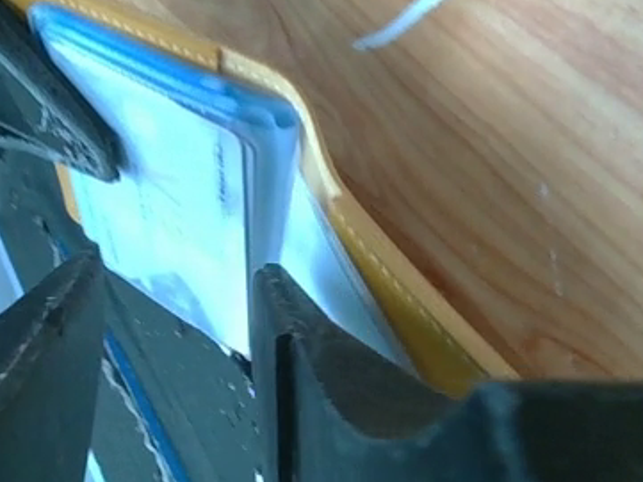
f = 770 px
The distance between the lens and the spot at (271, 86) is 146 mm.
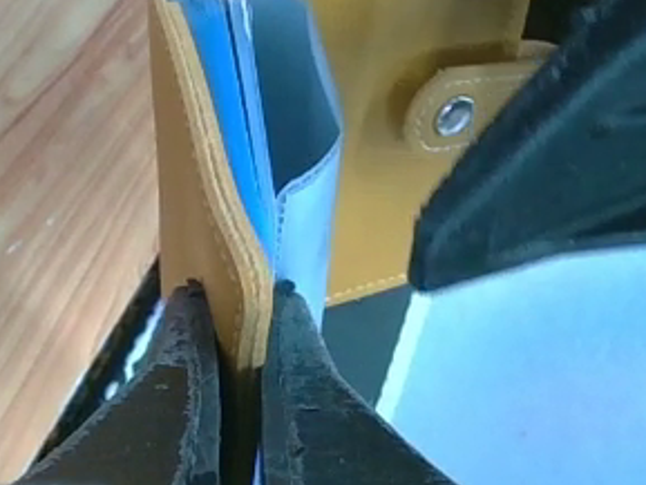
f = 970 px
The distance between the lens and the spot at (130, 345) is 318 mm.
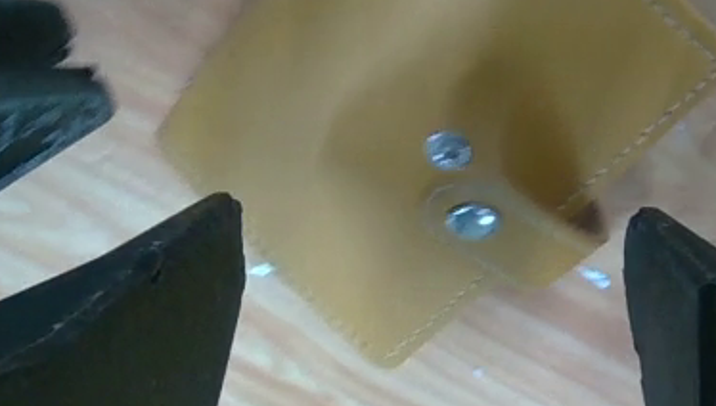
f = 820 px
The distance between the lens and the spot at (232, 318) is 151 mm.
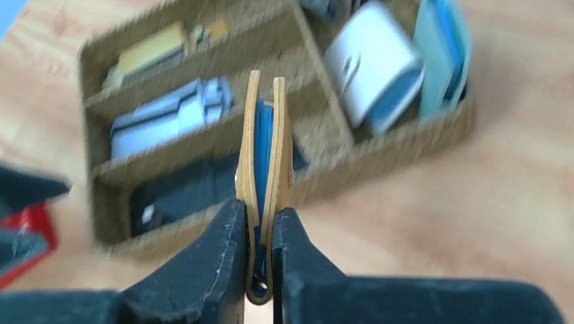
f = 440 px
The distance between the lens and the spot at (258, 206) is 132 mm.
